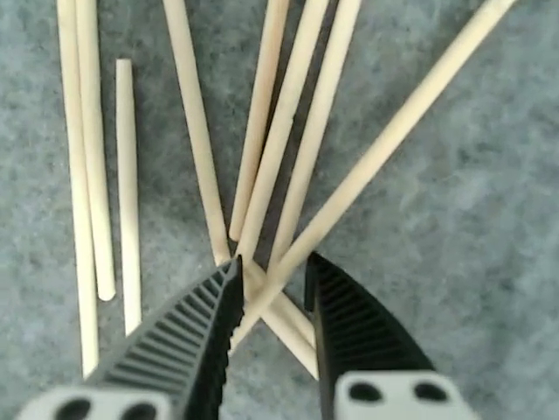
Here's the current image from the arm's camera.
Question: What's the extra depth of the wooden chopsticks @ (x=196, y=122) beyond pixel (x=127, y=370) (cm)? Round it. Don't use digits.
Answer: Four centimetres.

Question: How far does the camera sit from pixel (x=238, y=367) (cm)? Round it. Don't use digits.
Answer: Fifteen centimetres.

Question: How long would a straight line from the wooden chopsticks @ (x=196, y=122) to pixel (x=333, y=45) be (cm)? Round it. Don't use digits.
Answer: Five centimetres.

